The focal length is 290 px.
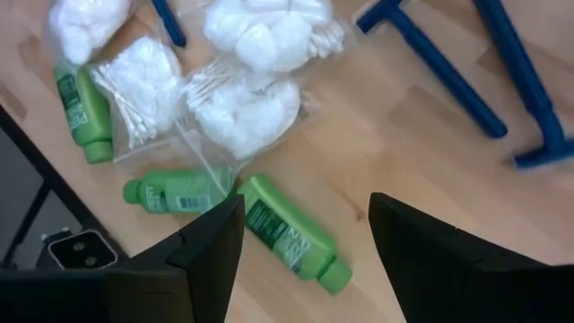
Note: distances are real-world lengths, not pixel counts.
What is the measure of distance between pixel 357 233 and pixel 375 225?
115 mm

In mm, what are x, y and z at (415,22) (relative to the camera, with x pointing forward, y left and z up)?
(191, -86, 91)

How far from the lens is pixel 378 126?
202 millimetres

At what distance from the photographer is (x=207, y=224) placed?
0.259 feet

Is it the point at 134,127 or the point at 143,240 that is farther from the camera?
the point at 143,240

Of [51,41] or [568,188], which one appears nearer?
[568,188]

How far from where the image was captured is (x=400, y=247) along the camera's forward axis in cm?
8.4

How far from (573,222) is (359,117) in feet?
0.452

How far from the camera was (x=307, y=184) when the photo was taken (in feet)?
0.723

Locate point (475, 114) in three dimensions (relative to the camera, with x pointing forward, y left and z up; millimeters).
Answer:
(175, -115, 28)

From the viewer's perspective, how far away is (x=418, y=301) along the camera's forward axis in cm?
7.7

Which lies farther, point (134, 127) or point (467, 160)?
point (134, 127)

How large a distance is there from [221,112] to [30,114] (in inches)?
10.43

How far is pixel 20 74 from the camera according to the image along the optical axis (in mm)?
328

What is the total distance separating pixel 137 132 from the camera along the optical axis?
0.248 metres

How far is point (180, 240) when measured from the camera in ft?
0.228

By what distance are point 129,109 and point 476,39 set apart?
0.861ft

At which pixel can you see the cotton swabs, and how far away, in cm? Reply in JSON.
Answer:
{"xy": [142, 81], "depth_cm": 24.0}
